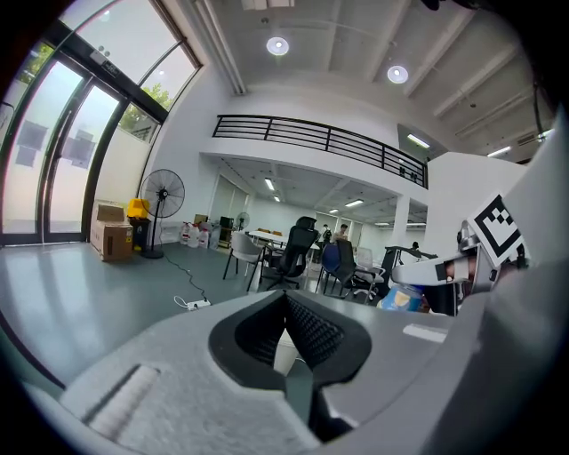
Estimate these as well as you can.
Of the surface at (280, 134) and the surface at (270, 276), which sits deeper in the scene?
The surface at (280, 134)
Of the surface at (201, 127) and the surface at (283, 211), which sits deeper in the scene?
The surface at (283, 211)
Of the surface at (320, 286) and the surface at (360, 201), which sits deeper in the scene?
The surface at (360, 201)
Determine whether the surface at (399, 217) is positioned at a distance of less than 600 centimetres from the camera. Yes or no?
Yes
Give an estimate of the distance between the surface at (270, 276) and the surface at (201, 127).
387 centimetres
